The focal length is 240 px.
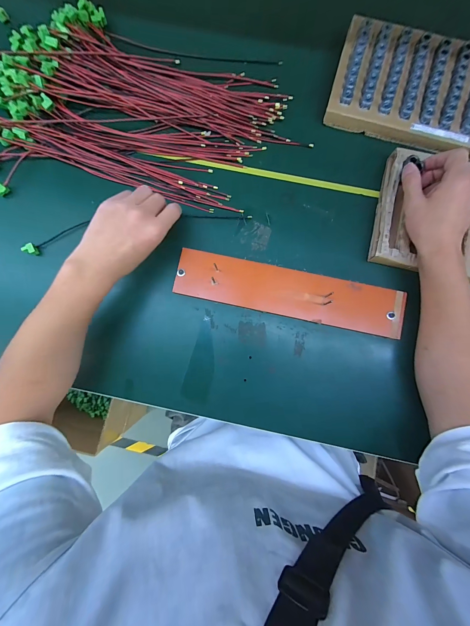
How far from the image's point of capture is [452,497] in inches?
10.01

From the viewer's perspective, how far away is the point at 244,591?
159mm

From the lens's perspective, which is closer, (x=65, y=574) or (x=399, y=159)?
(x=65, y=574)

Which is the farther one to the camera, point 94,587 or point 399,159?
point 399,159

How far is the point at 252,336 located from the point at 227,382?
7.9 centimetres

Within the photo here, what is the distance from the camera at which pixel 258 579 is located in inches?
6.65

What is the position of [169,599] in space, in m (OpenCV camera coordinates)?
(-0.043, 0.188, 0.159)

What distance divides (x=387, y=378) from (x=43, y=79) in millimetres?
702

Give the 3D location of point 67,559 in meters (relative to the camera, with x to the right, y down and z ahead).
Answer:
(-0.117, 0.173, 0.170)

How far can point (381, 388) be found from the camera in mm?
360

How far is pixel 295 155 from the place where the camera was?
0.40 m

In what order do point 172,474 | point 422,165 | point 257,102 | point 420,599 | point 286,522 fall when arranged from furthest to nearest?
point 257,102 → point 422,165 → point 172,474 → point 286,522 → point 420,599

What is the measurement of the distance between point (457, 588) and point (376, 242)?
36.2 cm

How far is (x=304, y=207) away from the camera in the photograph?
0.39 m

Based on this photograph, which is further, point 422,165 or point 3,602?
point 422,165

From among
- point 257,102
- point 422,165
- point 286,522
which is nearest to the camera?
point 286,522

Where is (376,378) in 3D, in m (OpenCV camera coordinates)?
(0.210, 0.097, 0.360)

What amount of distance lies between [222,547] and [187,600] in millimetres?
35

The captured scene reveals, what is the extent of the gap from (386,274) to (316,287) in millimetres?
113

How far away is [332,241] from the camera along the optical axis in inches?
15.27

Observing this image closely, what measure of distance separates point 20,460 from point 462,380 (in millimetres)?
502

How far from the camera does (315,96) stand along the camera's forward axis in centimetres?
39.8

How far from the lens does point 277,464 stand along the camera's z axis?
360mm
